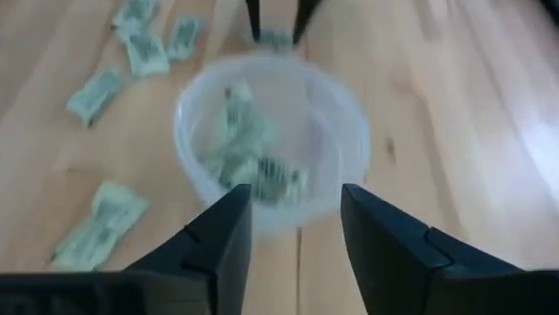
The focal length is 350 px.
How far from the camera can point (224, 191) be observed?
16.4cm

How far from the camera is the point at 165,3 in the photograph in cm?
34.9

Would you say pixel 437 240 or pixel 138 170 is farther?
pixel 138 170

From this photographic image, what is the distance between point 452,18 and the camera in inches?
17.10

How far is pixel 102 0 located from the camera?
334 mm

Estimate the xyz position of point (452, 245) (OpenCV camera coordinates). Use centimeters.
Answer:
(3.3, 1.7, 6.9)

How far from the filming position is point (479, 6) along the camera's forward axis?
1.518 ft

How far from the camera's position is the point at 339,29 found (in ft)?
1.25

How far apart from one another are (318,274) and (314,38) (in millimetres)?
240

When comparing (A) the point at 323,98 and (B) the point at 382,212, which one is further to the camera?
(A) the point at 323,98

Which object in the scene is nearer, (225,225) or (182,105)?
(225,225)

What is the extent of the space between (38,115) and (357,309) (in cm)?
26.7

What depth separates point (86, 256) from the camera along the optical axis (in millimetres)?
210

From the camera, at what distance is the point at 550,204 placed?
307mm

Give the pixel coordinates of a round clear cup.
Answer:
(273,145)

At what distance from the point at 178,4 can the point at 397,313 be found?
36.0 cm

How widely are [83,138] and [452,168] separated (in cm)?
30.1

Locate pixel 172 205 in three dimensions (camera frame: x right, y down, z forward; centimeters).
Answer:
(-7.4, 3.3, 24.2)
